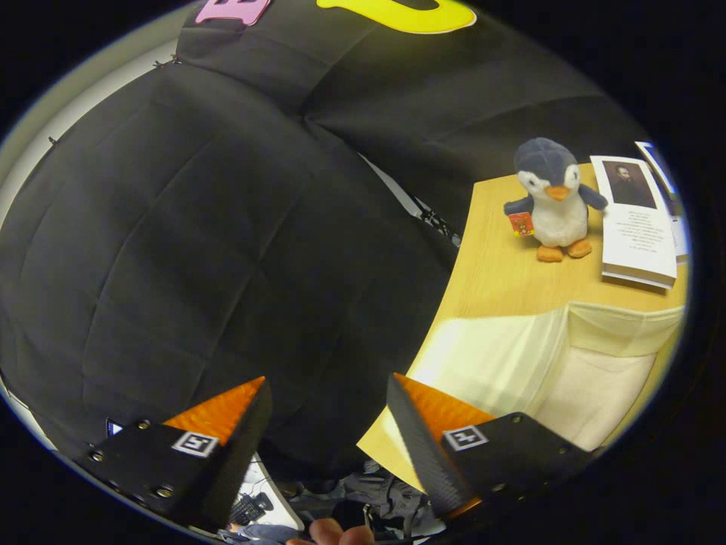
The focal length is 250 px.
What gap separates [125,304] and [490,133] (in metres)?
1.08

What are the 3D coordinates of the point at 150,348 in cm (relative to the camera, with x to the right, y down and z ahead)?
(-54.3, 22.6, 44.1)

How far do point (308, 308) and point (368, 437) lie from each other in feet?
1.50

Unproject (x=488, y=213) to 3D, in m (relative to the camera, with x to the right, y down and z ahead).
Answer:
(0.332, -0.176, 0.578)

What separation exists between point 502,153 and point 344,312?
0.76 m

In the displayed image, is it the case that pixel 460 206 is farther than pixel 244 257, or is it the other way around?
pixel 460 206

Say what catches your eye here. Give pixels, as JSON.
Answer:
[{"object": "plush penguin", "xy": [550, 200]}, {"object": "pale storage box", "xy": [562, 356]}]

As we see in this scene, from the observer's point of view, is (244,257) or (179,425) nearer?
(179,425)

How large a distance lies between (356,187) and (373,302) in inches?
18.12

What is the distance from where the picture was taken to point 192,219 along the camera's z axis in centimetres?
53.5

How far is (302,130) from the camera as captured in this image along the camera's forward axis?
2.328ft

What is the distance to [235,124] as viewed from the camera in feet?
1.90

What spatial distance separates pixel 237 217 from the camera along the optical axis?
0.61 metres

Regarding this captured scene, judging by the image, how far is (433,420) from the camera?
0.09m

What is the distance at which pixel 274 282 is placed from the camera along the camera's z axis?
678mm

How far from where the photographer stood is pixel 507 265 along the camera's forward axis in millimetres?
448

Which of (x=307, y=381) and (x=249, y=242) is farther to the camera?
(x=307, y=381)

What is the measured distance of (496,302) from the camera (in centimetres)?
42.3
